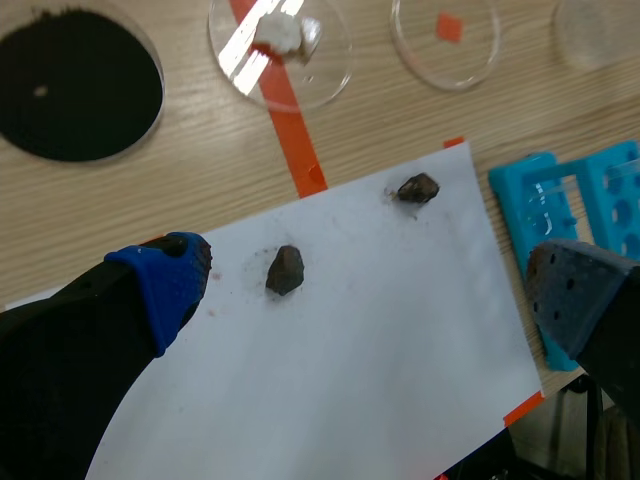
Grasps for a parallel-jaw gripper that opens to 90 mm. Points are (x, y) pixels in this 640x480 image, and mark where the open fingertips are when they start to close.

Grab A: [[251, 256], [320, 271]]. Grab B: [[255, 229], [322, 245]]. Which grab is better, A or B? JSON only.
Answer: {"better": "A", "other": "slips"}

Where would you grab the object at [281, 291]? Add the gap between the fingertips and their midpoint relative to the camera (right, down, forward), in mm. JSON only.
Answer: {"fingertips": [[251, 265], [316, 272]], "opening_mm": 40, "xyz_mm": [-23, 13, 234]}

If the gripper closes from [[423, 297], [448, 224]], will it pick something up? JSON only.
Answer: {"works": false, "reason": "misses"}

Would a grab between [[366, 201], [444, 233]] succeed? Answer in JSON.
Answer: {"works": false, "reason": "misses"}

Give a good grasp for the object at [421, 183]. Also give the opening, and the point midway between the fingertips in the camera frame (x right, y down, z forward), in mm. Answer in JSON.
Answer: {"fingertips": [[409, 217], [420, 162]], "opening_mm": 39, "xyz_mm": [62, -39, 267]}

